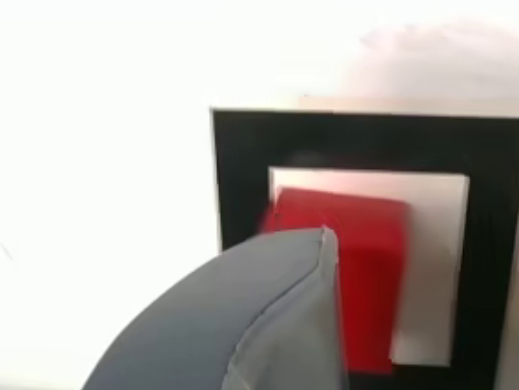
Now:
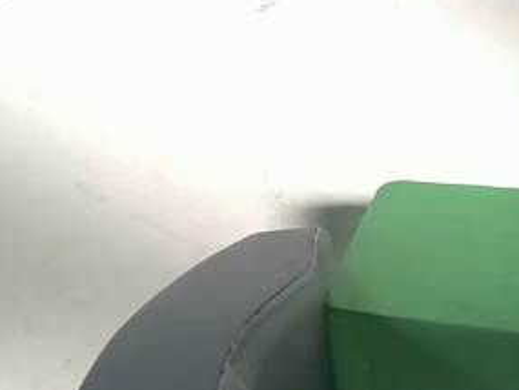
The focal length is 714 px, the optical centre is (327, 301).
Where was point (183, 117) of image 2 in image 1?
out of view
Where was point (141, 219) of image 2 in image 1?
out of view
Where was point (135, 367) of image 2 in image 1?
on the gripper
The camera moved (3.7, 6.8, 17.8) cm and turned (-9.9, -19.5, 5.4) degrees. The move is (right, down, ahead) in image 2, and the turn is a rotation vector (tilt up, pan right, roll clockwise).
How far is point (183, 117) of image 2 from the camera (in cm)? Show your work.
In image 1: out of view, so can't triangulate
Depth by eye: about 14.7 cm
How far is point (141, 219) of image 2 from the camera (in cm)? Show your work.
In image 1: out of view, so can't triangulate
Depth by eye: about 16.9 cm
